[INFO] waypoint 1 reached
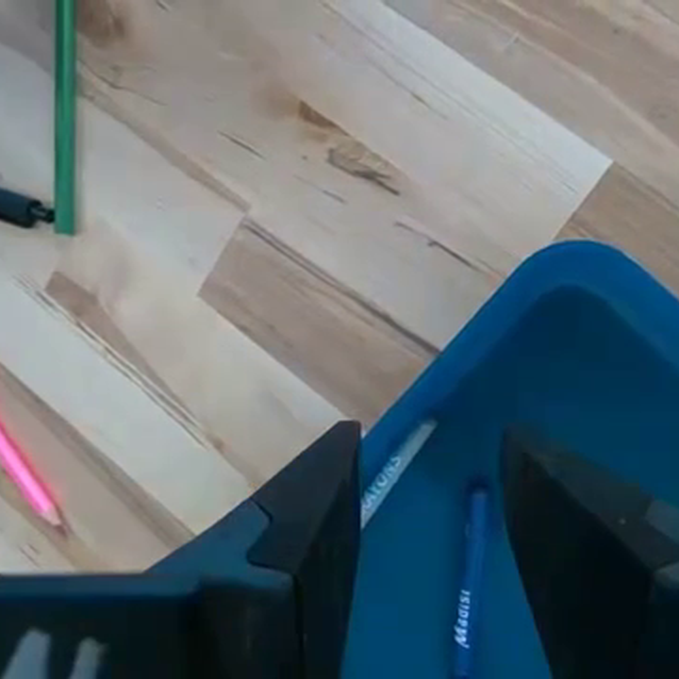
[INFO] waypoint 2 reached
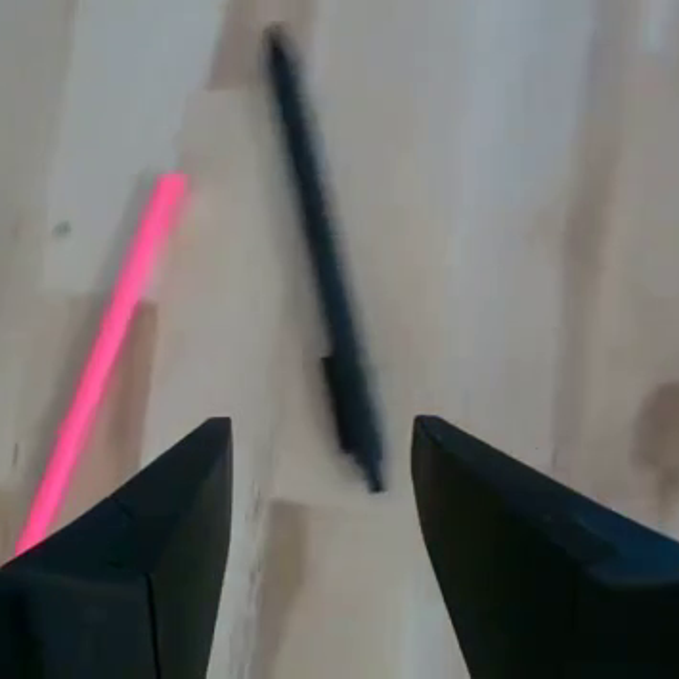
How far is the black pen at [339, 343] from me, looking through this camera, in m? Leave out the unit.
0.184

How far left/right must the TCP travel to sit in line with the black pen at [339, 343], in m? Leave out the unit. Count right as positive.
+0.009

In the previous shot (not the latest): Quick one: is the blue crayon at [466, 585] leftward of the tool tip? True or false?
false

